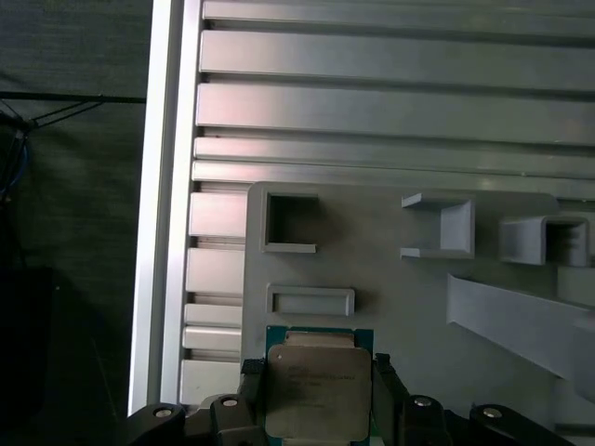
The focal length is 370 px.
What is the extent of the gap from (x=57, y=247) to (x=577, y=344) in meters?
1.30

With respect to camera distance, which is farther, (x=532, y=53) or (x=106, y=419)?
(x=106, y=419)

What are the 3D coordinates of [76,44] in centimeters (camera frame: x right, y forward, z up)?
(-69.9, 116.6, 58.5)

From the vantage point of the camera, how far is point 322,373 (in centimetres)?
14.9

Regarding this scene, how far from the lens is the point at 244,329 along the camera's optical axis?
0.26 m

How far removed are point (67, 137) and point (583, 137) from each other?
1295 mm

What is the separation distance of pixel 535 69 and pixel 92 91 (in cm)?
124.7

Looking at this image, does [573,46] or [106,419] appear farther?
[106,419]

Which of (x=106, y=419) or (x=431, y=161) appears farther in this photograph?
(x=106, y=419)

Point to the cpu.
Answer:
(316, 388)

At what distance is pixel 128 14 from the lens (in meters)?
1.17

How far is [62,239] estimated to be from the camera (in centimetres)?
112.8

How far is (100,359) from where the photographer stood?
1.11 m

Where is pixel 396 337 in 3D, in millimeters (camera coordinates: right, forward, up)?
(70, 254, -77)

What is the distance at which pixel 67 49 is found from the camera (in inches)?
45.87

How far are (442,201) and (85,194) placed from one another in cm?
117.8

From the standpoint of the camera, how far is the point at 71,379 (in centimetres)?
110.6

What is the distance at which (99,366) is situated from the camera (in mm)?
1108
